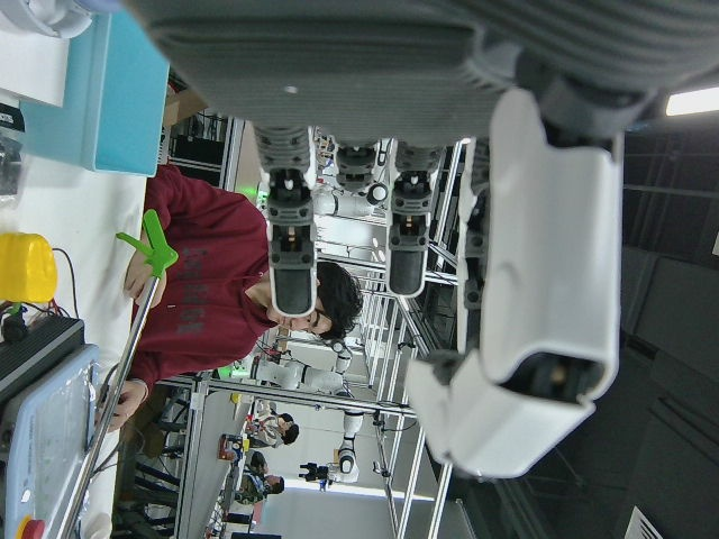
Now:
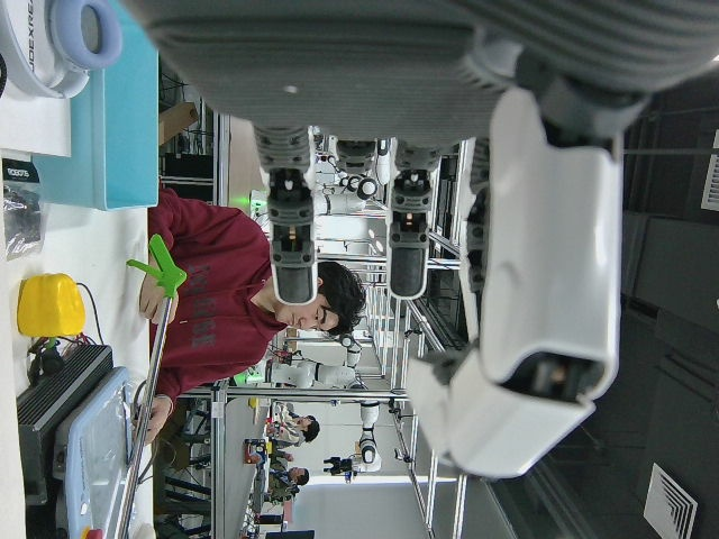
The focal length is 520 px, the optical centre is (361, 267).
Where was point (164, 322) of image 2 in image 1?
[147, 303]
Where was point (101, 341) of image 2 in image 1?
[76, 315]
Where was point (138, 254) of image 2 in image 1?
[130, 228]
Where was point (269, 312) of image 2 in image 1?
[261, 307]
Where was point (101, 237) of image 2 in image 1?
[90, 203]
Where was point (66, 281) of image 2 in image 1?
[40, 243]
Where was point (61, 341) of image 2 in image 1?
[29, 309]
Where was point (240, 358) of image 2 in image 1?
[227, 351]
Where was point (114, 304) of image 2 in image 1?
[96, 278]
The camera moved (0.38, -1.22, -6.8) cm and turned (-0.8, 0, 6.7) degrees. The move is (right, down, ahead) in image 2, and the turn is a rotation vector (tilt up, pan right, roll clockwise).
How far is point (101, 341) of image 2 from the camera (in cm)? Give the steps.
Match in image 1: (76, 315)
Lens distortion: small
With the camera's turn undone = (76, 315) rotated by (0.8, 0, -6.7) degrees = (84, 341)
Disparity in x = 84 − 101 = -17 px
Pixels from centre = 84 − 361 = -277 px
Depth = (focal length × move right − pixels from centre × move ahead) / disparity = (520 × 0.38 − (-277) × (-6.8)) / (-17) = (197.6 − 1883.6) / (-17) = -1686 / (-17) = 99.2 cm
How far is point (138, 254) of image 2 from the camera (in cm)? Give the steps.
Match in image 1: (130, 228)
Lens distortion: small
With the camera's turn undone = (130, 228) rotated by (0.8, 0, -6.7) degrees = (126, 248)
Disparity in x = 126 − 138 = -12 px
Pixels from centre = 126 − 361 = -235 px
Depth = (focal length × move right − pixels from centre × move ahead) / disparity = (520 × 0.38 − (-235) × (-6.8)) / (-12) = (197.6 − 1598) / (-12) = -1400.4 / (-12) = 116.7 cm
